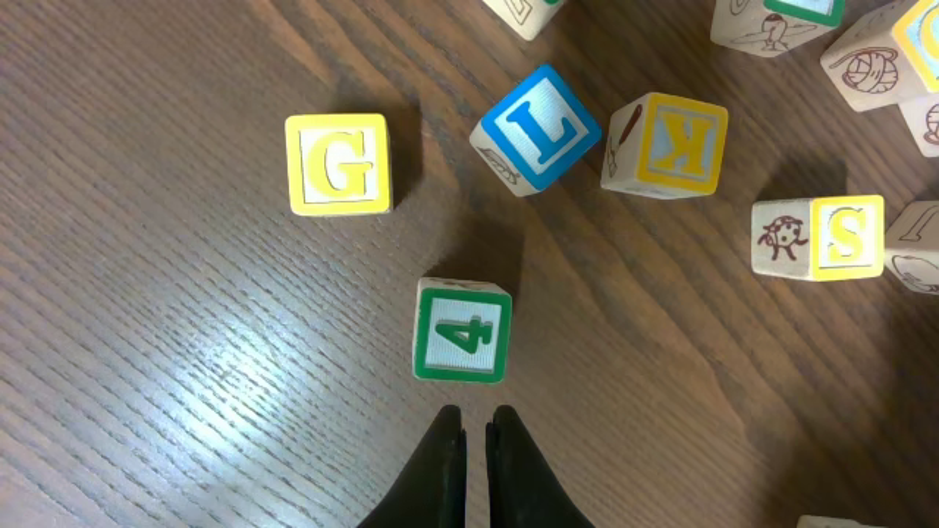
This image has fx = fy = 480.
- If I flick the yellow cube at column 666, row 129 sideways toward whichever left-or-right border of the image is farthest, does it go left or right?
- Left
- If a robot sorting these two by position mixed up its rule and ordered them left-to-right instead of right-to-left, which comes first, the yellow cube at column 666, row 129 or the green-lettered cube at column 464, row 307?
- The green-lettered cube
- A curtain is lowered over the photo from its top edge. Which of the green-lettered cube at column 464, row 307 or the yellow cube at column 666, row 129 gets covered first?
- The yellow cube
